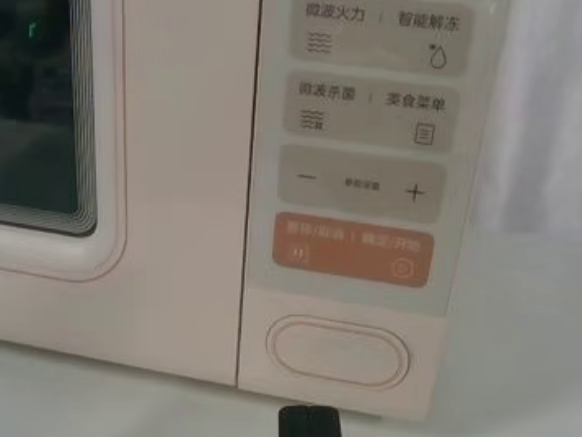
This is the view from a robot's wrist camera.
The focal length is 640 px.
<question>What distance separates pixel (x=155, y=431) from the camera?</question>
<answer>26.9 cm.</answer>
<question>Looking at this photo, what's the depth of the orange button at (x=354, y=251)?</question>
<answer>24.2 cm.</answer>
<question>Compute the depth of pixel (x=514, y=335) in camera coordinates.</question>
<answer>36.2 cm.</answer>
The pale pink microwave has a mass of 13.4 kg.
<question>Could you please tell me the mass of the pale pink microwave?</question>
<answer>The microwave has a mass of 13.4 kg.</answer>
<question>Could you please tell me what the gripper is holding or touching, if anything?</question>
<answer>The gripper does not appear to be holding anything.</answer>
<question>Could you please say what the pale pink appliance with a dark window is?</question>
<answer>A microwave oven</answer>
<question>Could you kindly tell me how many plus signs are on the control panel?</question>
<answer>One plus sign</answer>
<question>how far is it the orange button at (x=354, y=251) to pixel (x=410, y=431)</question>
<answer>9.6 cm.</answer>
